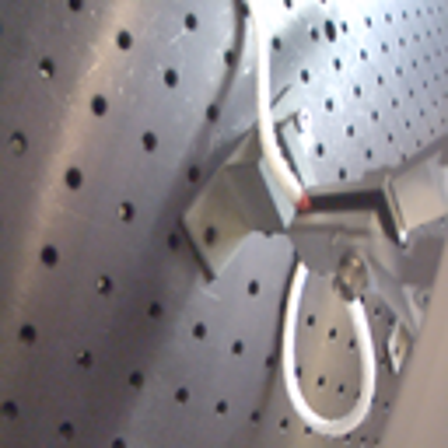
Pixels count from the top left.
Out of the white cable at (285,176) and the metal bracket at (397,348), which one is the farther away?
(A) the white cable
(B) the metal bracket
(B)
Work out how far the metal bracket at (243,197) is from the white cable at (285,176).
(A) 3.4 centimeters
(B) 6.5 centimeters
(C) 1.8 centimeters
(A)
